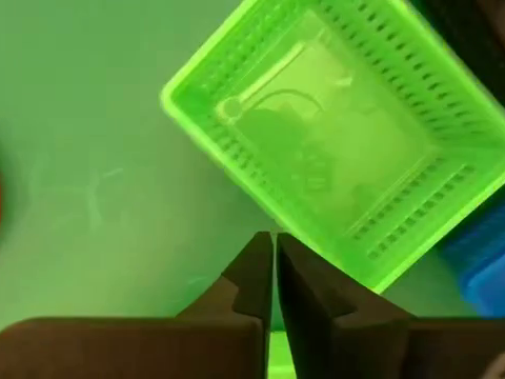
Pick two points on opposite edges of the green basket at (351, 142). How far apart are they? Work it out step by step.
Actual span ≈ 11.4 cm
Edges: (259, 203), (436, 33)
Span in pixels = √((436 − 259)² + (203 − 33)²) = 245 px
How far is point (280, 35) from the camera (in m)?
0.211
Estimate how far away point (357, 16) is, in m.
0.184
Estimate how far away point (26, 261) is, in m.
0.247
